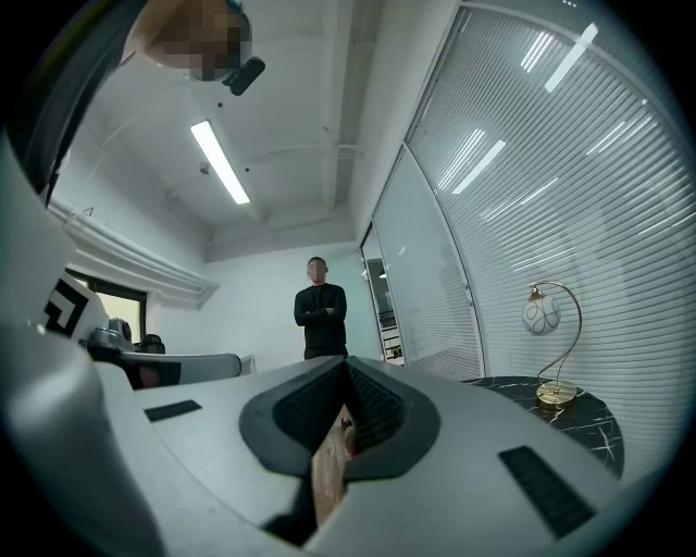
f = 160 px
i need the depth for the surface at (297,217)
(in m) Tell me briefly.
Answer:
The surface at (297,217) is at a depth of 3.24 m.
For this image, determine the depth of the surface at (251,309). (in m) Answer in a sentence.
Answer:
The distance between the lens and the surface at (251,309) is 2.67 m.
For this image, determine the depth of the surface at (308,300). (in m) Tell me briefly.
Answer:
The camera depth at the surface at (308,300) is 1.51 m.
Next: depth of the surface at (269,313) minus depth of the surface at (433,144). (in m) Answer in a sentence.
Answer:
The surface at (269,313) is farther from the camera than the surface at (433,144) by 1.85 m.
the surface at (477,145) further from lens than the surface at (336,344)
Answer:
no
